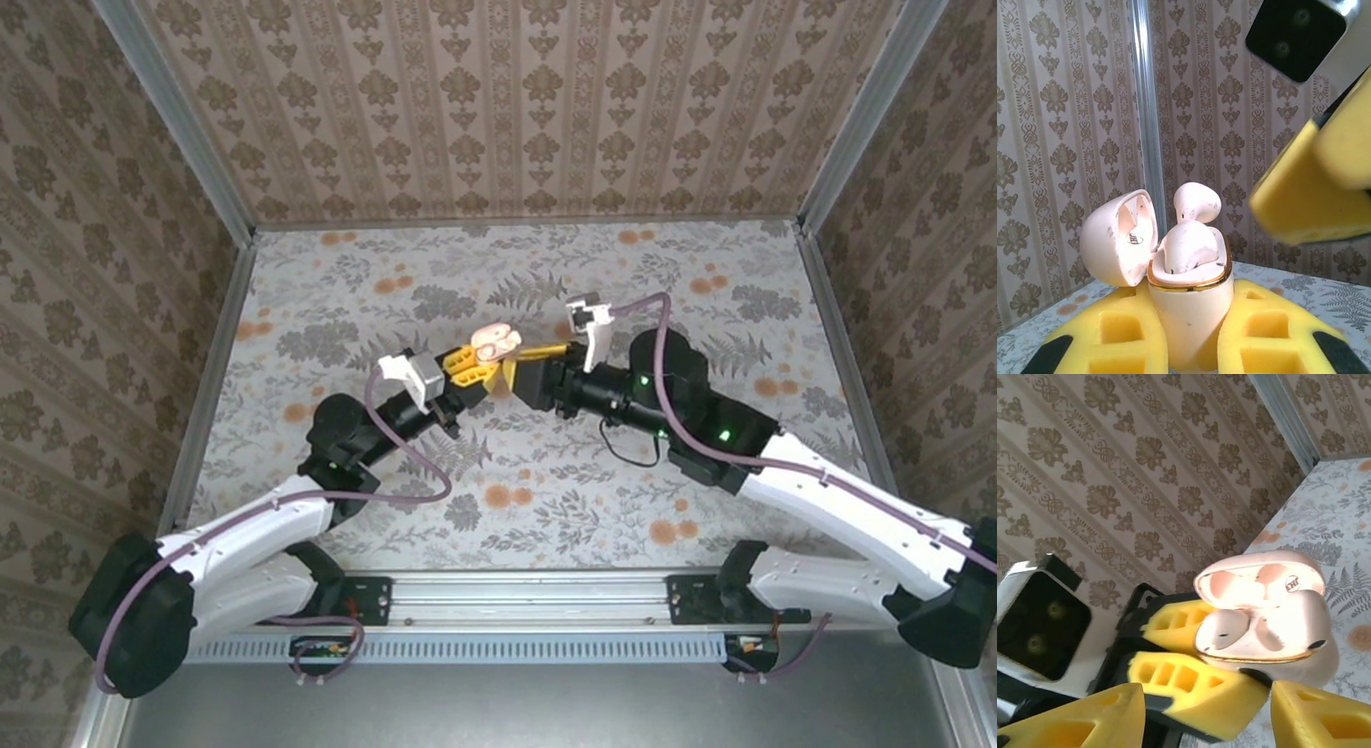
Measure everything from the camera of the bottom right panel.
1. how much to nudge the hand left or right for the charging case at (1268, 623)
No need to be exact.
23 millimeters right
2. The charging case at (1268, 623): how far above or below the gripper axis, as the wrist camera sees it? No need to be exact.
4 millimeters up
3. how far till the fingertips are even with the charging case at (1268, 623)
No need to be exact.
32 millimeters
